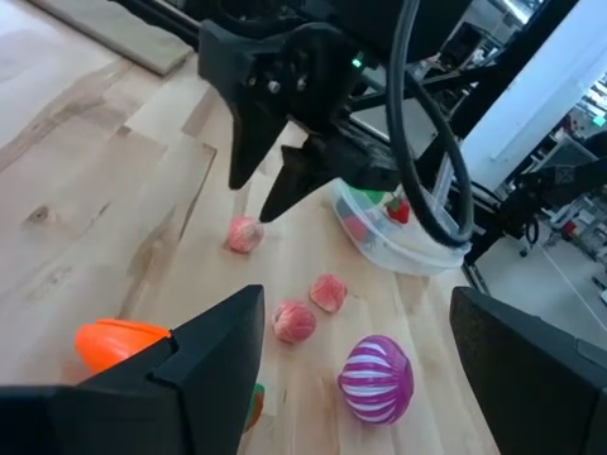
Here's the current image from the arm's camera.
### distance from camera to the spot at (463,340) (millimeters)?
That's 96 mm.

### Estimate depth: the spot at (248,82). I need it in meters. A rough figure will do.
Its depth is about 0.23 m.

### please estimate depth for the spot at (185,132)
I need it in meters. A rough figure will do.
0.42 m or so.

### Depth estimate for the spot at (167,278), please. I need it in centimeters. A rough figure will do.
I'd say 28 cm.

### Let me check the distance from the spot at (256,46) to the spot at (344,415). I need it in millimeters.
I get 236 mm.

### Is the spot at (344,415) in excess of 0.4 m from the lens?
no

